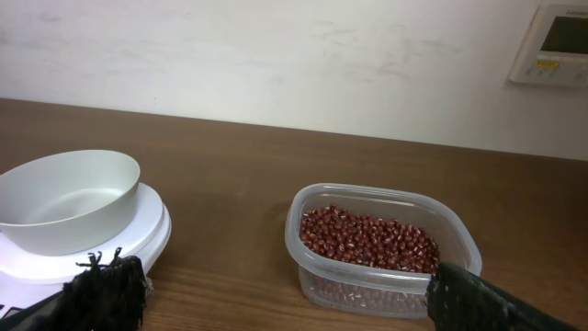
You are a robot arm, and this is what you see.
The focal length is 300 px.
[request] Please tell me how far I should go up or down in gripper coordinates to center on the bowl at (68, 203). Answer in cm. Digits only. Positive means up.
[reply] -9.3
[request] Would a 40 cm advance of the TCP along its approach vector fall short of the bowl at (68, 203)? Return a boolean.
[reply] False
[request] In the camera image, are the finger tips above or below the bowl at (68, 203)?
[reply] Below
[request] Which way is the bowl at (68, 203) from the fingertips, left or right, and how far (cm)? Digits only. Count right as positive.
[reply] -23.3
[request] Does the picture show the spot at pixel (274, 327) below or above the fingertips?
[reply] Below
